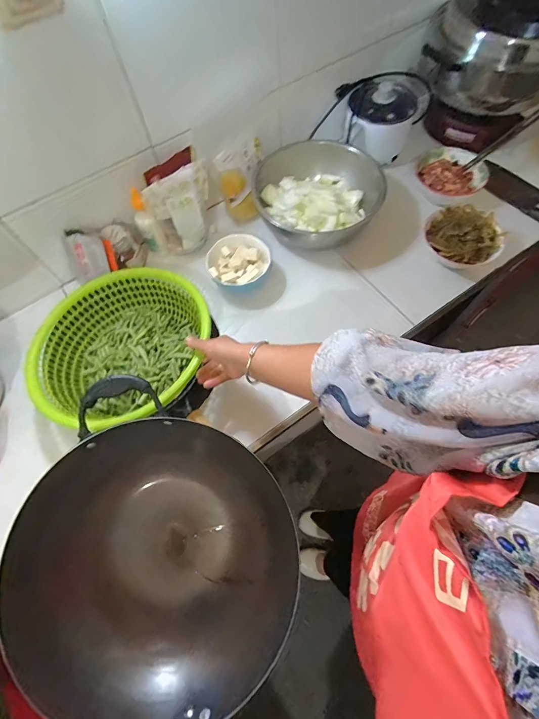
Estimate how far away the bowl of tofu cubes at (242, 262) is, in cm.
76.2
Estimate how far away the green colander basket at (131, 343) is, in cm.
69.2
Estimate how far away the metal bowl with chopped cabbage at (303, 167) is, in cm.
81.5
